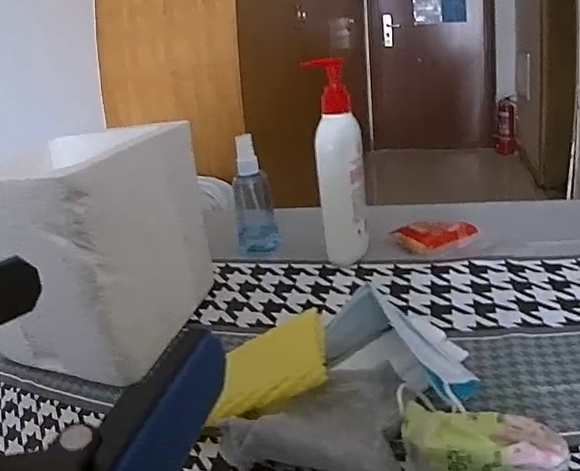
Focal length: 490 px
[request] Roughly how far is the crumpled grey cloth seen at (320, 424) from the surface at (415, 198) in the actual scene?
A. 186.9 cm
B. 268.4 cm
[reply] B.
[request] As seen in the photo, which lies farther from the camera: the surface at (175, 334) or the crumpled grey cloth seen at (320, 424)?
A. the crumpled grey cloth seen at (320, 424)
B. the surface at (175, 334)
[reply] B.
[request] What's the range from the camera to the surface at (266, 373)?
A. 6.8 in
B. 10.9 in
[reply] B.
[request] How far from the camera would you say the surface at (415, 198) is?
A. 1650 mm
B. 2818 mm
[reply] B.
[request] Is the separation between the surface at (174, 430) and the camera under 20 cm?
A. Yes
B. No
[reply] A.
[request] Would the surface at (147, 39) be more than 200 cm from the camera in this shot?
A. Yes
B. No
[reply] B.
